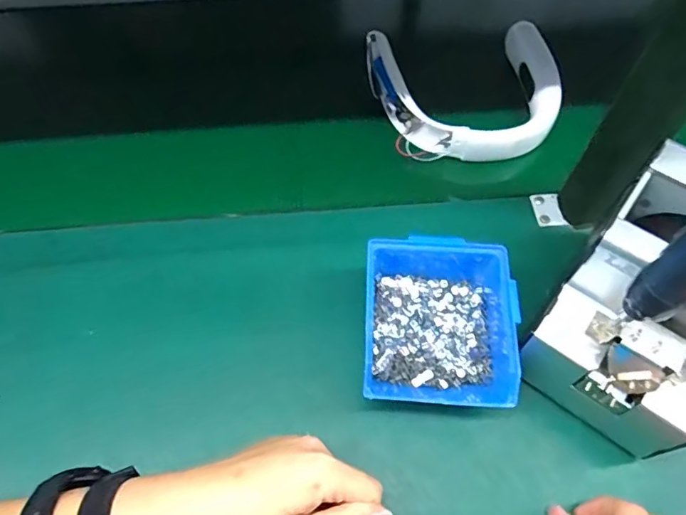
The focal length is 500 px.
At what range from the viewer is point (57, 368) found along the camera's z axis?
456mm

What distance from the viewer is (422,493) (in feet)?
1.284

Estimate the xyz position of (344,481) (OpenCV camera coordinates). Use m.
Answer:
(0.001, 0.149, 0.331)

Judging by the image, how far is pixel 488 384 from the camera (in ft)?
1.408

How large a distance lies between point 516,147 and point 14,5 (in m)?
0.780

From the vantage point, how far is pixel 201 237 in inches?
20.31

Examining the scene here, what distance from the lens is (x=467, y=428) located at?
1.356 ft

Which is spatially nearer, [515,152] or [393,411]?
[393,411]

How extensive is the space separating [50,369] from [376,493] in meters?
0.317

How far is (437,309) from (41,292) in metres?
0.386

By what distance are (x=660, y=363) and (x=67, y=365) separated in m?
0.489

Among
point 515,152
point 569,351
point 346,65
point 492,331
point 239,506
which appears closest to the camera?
point 239,506

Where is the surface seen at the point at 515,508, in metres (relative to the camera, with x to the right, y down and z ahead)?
(0.133, 0.193, 0.382)

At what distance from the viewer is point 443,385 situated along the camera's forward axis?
0.423 m

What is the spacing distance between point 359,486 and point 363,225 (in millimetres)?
248

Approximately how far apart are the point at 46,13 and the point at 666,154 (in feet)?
2.892

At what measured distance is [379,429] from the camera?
419 millimetres

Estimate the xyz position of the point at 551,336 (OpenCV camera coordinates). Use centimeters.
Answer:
(16.0, 6.1, 38.0)

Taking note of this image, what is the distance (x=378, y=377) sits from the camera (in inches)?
16.77

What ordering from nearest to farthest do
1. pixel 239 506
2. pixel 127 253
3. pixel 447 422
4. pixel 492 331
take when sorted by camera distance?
pixel 239 506 < pixel 447 422 < pixel 492 331 < pixel 127 253

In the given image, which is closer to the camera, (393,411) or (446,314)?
(393,411)

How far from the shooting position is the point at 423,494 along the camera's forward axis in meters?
0.391

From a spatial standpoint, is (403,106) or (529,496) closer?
(529,496)
